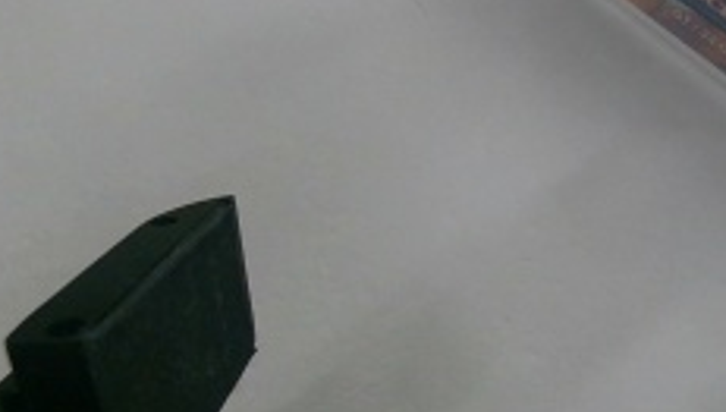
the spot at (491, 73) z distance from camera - 17.6 centimeters
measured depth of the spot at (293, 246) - 15.7 centimeters
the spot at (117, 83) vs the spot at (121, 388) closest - The spot at (121, 388)
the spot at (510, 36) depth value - 18.1 centimeters
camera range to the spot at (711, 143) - 16.5 centimeters
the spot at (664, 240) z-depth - 15.4 centimeters
